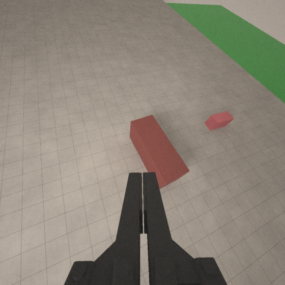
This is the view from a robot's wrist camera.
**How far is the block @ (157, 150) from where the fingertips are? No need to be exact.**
15 centimeters

